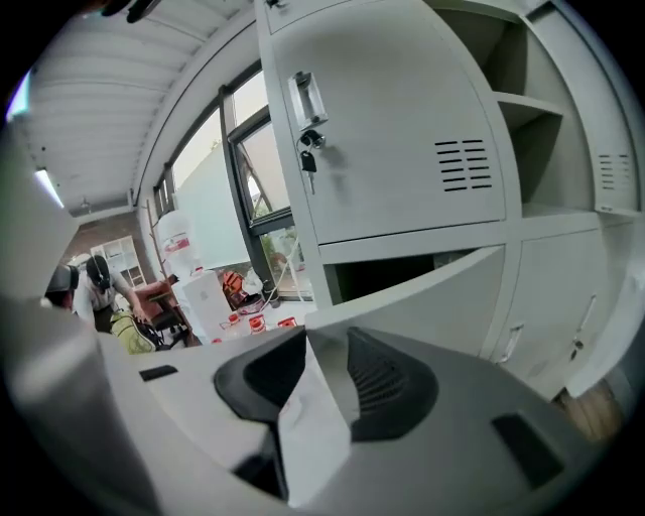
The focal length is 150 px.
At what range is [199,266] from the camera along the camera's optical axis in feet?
2.99

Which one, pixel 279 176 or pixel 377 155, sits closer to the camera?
pixel 377 155

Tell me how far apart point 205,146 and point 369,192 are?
7.073ft

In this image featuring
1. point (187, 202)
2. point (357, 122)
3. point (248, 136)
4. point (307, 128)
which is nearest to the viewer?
point (357, 122)

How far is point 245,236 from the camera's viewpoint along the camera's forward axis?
46.61 inches

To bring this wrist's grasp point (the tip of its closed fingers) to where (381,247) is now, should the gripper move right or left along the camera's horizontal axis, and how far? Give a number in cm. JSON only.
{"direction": "right", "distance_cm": 7.8}

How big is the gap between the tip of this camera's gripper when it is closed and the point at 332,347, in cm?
2.0

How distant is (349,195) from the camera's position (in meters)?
0.18

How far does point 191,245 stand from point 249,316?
655mm

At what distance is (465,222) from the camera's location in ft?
0.46

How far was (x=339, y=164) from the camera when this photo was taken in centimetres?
17.3

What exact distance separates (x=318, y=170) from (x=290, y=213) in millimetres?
882

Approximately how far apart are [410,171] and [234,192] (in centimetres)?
133.6

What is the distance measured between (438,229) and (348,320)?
0.494 ft

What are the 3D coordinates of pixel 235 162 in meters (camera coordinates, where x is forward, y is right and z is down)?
(1.072, -0.767, -0.781)

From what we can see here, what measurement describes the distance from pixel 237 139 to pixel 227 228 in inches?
33.63

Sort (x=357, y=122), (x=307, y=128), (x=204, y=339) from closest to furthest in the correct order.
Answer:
1. (x=357, y=122)
2. (x=307, y=128)
3. (x=204, y=339)

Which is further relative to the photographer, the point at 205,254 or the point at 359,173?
the point at 205,254

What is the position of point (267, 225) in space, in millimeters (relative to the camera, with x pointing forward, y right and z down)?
(1129, -448, -226)

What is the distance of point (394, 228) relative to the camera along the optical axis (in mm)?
174

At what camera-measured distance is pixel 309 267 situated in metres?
0.23

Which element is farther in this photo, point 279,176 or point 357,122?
point 279,176

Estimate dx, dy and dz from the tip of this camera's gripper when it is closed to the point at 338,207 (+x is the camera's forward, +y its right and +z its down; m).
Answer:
(0.084, 0.023, -0.114)

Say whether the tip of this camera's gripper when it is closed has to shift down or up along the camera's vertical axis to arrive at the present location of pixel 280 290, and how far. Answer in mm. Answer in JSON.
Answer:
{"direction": "down", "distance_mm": 275}

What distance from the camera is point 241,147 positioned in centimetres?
108.0

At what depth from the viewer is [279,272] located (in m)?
1.32

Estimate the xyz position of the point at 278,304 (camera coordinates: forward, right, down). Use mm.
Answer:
(1224, -396, 429)
